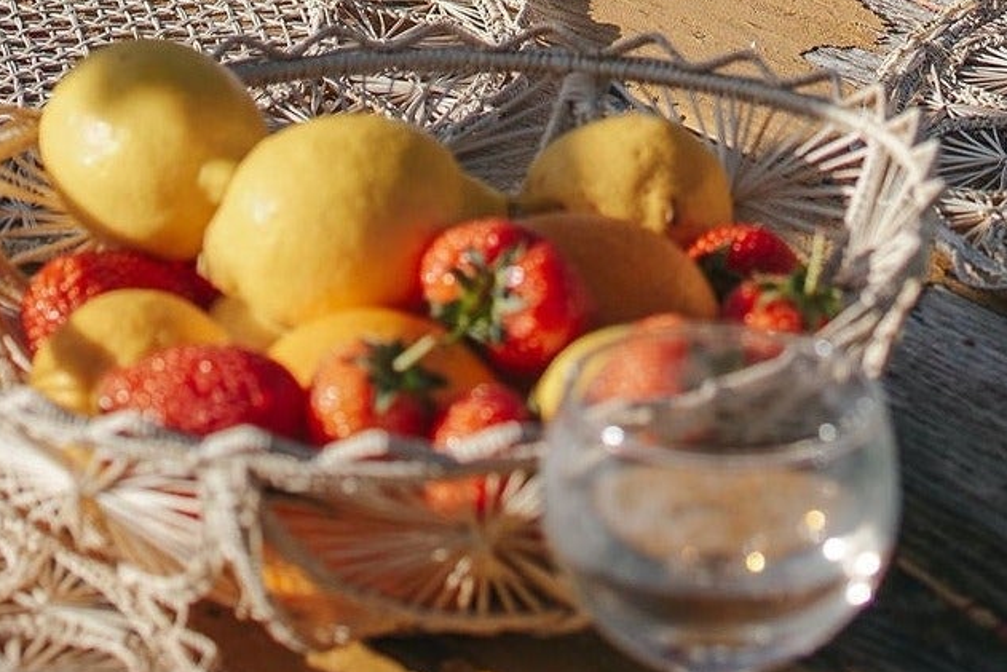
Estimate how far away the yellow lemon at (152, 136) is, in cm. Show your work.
Opposite edges: (197, 51), (94, 231)
True size ≈ 8.2 cm
Apparent size = √((197 − 94)² + (231 − 51)²) = 207 px
Focal length ≈ 2950 px
Depth = focal length × true size ÷ apparent size = 2950 × 8.2 ÷ 207 = 116.9 cm
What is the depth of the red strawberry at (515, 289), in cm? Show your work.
Opposite edges: (436, 236), (573, 339)
True size ≈ 6.2 cm
Apparent size = √((573 − 436)² + (339 − 236)²) = 171 px
Depth = focal length × true size ÷ apparent size = 2950 × 6.2 ÷ 171 = 107.0 cm
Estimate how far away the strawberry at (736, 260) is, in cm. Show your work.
Opposite edges: (699, 269), (783, 239)
True size ≈ 3.5 cm
Apparent size = √((783 − 699)² + (269 − 239)²) = 89 px
Depth = focal length × true size ÷ apparent size = 2950 × 3.5 ÷ 89 = 116.0 cm
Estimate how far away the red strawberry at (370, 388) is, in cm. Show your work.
Opposite edges: (308, 388), (448, 388)
True size ≈ 4.8 cm
Apparent size = 448 − 308 = 140 px
Depth = focal length × true size ÷ apparent size = 2950 × 4.8 ÷ 140 = 101.1 cm
